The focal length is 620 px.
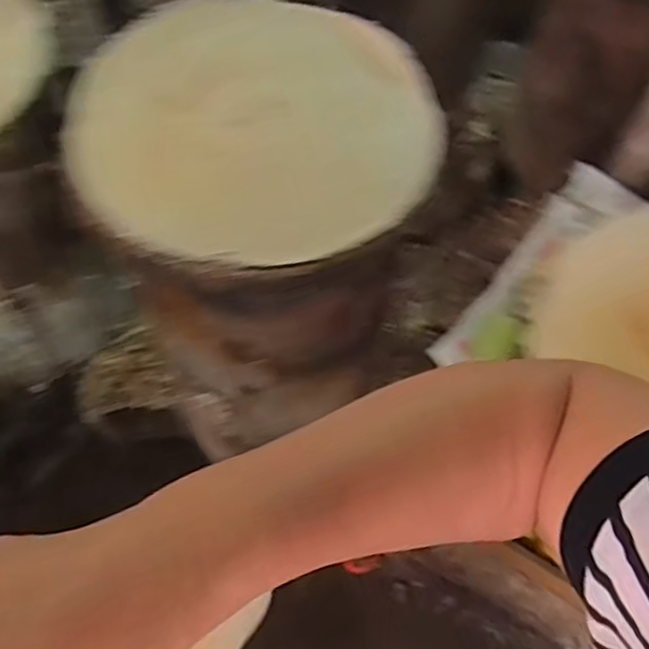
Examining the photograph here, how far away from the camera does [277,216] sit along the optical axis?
2.088 feet

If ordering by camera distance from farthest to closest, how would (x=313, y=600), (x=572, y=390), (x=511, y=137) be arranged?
(x=511, y=137)
(x=313, y=600)
(x=572, y=390)

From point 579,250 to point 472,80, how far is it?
683mm

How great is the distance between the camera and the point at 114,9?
101.1 cm

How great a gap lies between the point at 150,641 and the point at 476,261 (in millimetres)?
1308

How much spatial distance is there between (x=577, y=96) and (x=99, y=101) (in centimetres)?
80.1

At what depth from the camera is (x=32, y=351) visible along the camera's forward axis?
0.943m

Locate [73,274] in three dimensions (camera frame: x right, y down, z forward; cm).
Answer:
(-34.2, -6.9, 84.7)

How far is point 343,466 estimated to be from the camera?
216 mm

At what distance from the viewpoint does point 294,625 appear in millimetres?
1168

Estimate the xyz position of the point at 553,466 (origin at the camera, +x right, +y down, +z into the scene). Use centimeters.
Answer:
(9.5, 5.9, 25.7)

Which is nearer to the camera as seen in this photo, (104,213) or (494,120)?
(104,213)

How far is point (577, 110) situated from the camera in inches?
41.61

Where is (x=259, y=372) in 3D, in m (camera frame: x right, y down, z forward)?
(-0.082, 0.061, 0.789)

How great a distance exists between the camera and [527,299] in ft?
2.556

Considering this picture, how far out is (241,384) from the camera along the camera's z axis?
810 millimetres

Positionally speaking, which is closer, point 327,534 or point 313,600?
point 327,534

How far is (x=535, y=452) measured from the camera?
253mm

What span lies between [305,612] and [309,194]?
0.864 m

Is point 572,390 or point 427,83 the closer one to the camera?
point 572,390

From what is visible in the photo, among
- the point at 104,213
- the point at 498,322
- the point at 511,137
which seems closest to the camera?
the point at 104,213

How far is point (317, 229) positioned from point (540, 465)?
419mm

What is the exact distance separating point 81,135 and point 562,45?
2.689 ft
